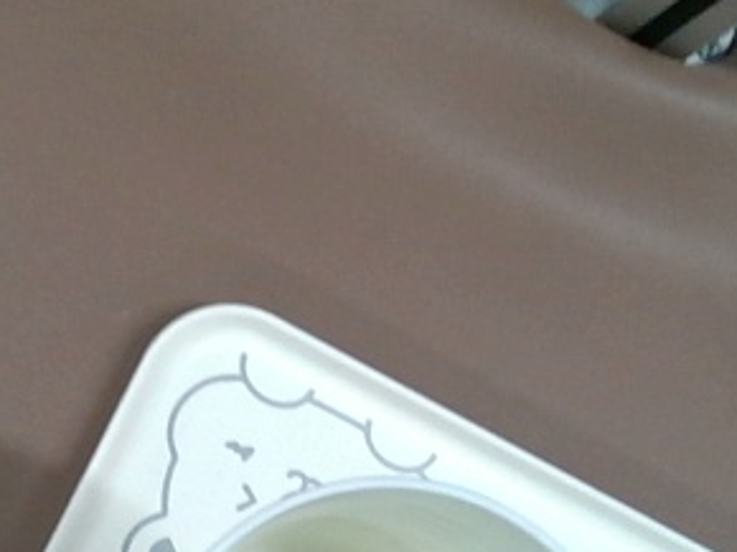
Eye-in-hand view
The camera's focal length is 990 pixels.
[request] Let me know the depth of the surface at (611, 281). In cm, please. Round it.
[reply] 40 centimetres
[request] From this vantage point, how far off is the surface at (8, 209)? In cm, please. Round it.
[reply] 32 centimetres
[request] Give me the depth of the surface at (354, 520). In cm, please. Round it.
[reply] 21 centimetres
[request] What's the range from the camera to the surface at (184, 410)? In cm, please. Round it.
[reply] 33 centimetres
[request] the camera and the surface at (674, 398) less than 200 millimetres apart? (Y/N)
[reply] N
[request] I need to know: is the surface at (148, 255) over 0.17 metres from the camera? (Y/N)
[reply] Y
